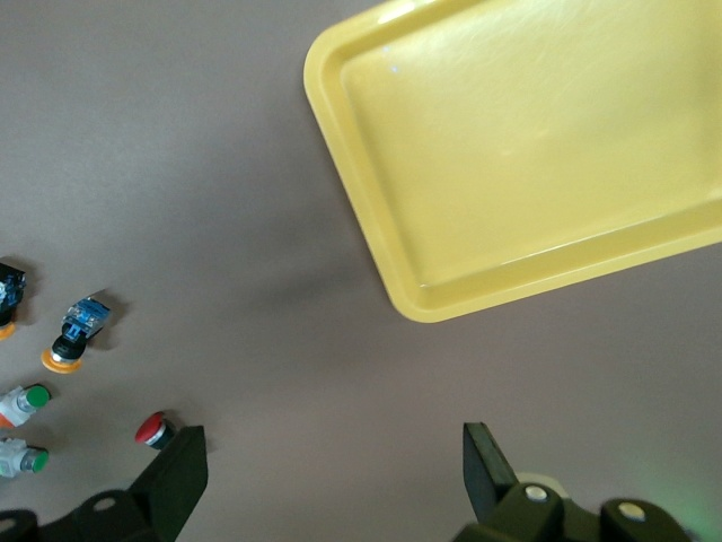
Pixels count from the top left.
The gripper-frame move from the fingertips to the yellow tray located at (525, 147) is 5.9 inches right, 5.5 inches up and 8.6 inches forward.
